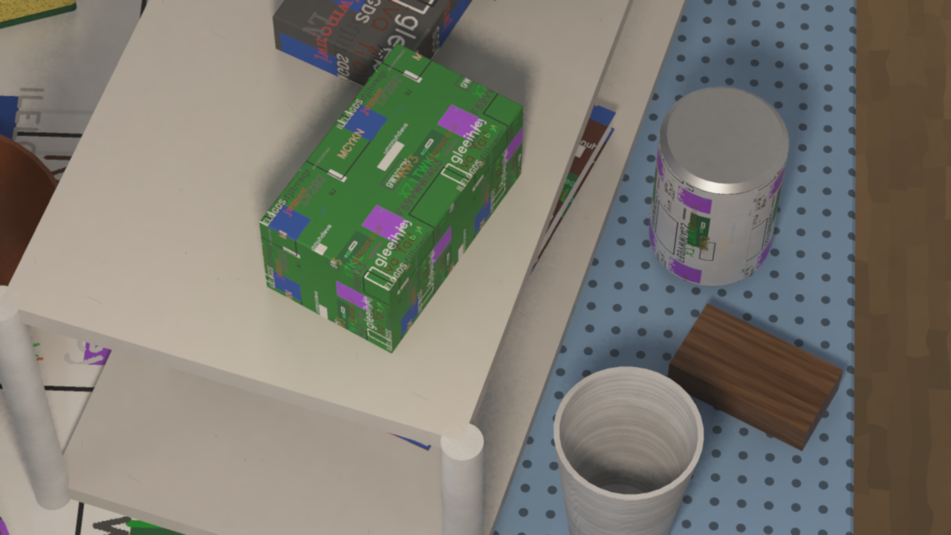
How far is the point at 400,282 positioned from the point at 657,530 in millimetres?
256

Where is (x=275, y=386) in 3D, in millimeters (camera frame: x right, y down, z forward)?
(-99, 59, 1346)

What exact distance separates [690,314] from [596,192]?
0.312ft

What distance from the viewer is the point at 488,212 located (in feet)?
4.56

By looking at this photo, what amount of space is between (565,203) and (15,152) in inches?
12.95

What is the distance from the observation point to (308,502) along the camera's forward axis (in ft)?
5.03

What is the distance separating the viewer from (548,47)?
4.765ft

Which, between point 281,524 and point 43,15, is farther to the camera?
point 43,15

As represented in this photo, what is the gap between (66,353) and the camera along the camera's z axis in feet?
5.25

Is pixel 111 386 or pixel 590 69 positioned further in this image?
pixel 111 386

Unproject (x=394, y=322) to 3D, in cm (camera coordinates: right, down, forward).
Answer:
(-4.0, 2.7, 133.4)

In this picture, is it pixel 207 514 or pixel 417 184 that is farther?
pixel 207 514

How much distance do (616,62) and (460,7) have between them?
25.8 centimetres

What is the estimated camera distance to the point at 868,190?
8.698 feet

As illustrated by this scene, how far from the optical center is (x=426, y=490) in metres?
1.54

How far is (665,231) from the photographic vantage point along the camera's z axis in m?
1.60

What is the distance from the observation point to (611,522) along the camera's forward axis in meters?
1.46
